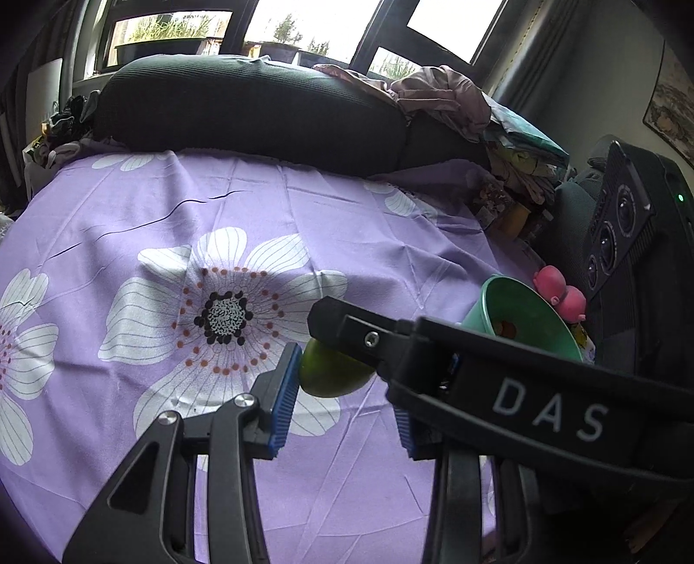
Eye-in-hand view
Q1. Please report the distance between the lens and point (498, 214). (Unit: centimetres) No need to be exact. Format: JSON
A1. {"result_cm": 58}

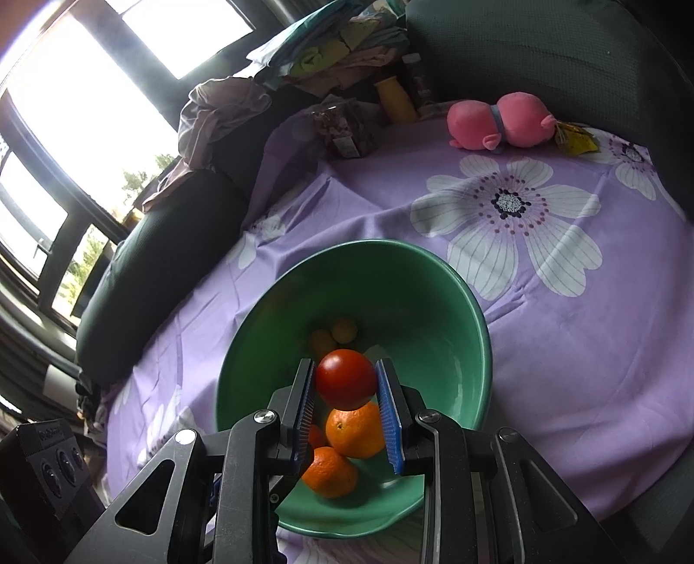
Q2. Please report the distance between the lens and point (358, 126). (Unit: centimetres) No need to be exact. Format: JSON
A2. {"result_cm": 43}

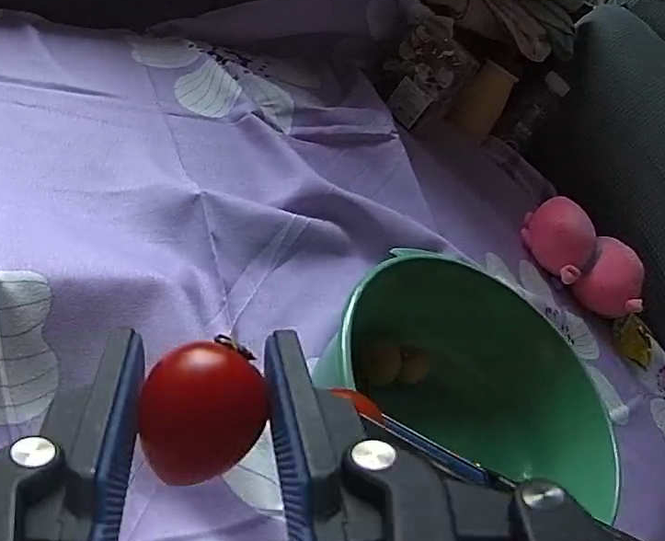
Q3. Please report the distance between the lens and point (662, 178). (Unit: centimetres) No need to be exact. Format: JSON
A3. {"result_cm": 71}

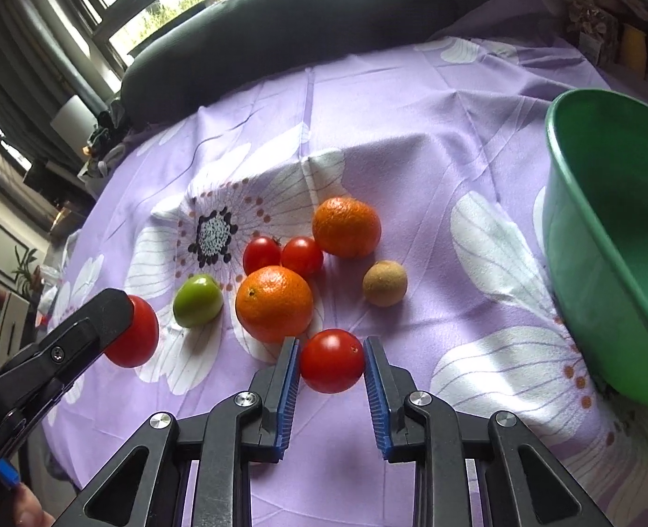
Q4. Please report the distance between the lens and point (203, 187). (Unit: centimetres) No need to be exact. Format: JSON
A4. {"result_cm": 25}

